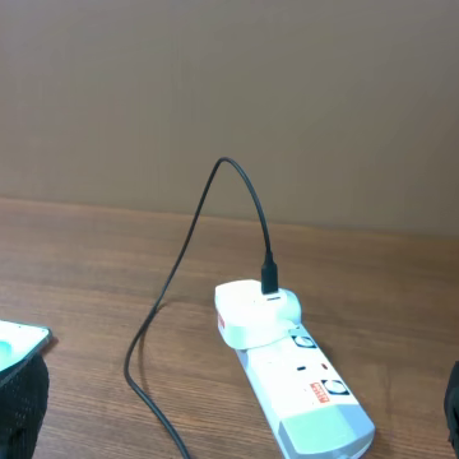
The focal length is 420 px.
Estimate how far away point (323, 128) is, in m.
0.586
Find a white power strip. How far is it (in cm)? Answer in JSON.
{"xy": [323, 427], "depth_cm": 27.8}
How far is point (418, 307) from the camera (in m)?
0.452
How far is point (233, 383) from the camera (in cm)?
34.5
